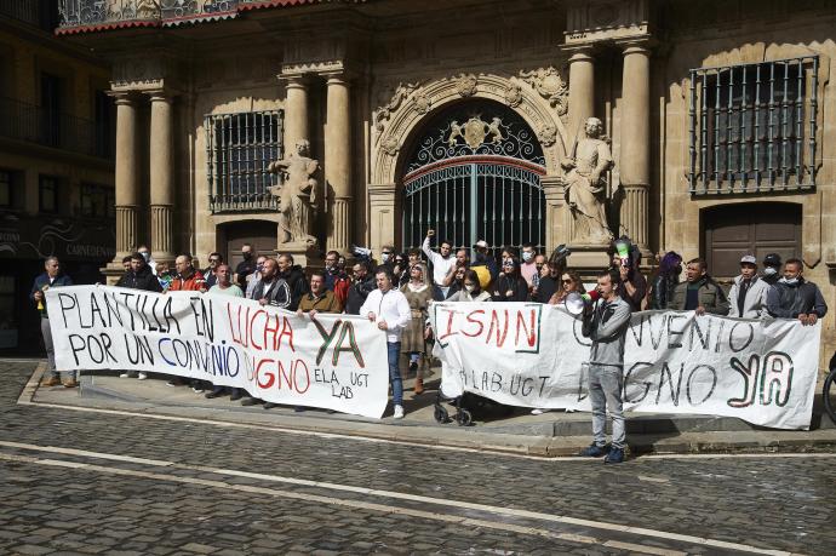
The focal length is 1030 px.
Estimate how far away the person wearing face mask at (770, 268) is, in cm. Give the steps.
Edge pixels: (772, 252), (771, 285)
Actual size ≈ 37.4 cm
Size in the image = sqrt((772 - 771)^2 + (285 - 252)^2) = 33 px
Distance = focal length * actual size / size in the image = 1030 * 37.4 / 33 = 1167.3 cm
